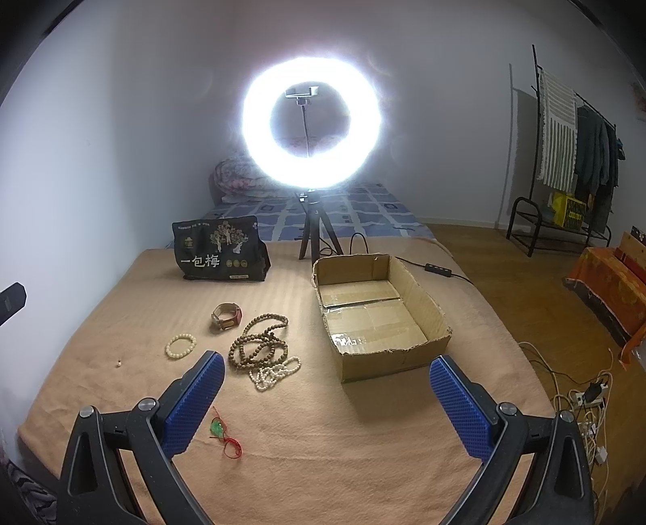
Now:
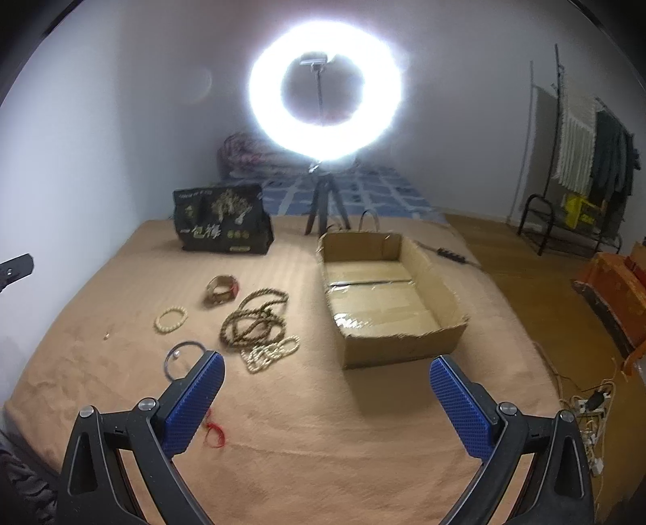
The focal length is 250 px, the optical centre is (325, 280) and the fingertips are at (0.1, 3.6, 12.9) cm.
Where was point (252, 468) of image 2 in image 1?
[267, 474]
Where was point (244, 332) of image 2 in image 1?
[250, 355]
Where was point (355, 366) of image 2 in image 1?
[353, 379]
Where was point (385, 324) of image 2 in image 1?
[377, 341]
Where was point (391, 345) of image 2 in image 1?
[383, 359]
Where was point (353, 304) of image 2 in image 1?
[347, 324]
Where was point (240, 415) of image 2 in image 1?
[253, 429]
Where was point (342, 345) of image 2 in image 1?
[340, 362]
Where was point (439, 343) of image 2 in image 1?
[427, 354]
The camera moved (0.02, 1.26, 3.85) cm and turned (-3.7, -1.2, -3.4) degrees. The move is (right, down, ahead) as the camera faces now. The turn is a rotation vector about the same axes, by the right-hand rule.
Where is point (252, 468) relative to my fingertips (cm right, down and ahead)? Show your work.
Match in image 1: (267, 474)
Lens distortion: too large to triangulate
Depth by eye ≈ 19.1 cm
Right of the camera ≈ -7.3 cm
Down from the camera ≈ 19.0 cm
Offset = (right, down, depth) - fingertips = (-7.3, 19.0, 19.1) - (0.1, 3.6, 12.9) = (-7.4, 15.4, 6.2) cm
Would closing now pinch that exact spot? no
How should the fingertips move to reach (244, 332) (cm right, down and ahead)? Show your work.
Match in image 1: (250, 355)
Lens distortion: small
With the camera's turn undone = (250, 355) rotated by (3.7, 1.2, 3.4) degrees = (253, 333)
Disparity in x = 253 - 244 = 9 px, too small to triangulate
Depth by eye ≈ 32.2 cm
Right of the camera ≈ -11.0 cm
Down from the camera ≈ 7.0 cm
Offset = (right, down, depth) - fingertips = (-11.0, 7.0, 32.2) - (0.1, 3.6, 12.9) = (-11.1, 3.4, 19.3) cm
Would closing now pinch that exact spot? no
